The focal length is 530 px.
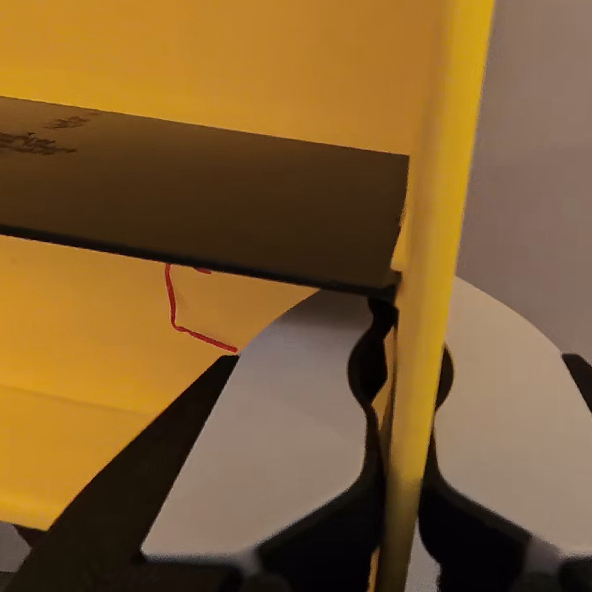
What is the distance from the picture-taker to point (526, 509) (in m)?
0.064

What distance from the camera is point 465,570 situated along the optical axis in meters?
0.070

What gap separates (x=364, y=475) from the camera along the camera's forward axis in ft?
0.240

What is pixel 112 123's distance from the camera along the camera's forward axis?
164 millimetres

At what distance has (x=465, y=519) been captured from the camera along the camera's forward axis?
2.57 inches

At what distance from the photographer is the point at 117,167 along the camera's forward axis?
13.0cm

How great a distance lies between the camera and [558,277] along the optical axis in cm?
21.2

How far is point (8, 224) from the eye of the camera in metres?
0.106

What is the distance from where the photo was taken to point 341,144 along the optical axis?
0.517 ft
